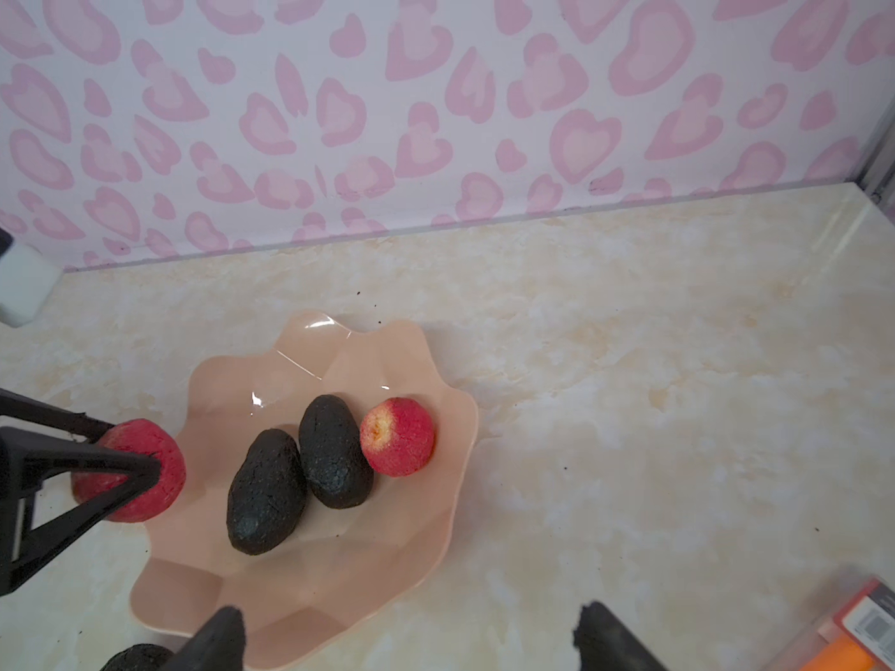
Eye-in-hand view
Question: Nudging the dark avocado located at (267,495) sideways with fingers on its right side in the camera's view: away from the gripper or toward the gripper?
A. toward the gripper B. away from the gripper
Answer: B.

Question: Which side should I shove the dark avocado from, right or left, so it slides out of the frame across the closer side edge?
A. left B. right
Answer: B.

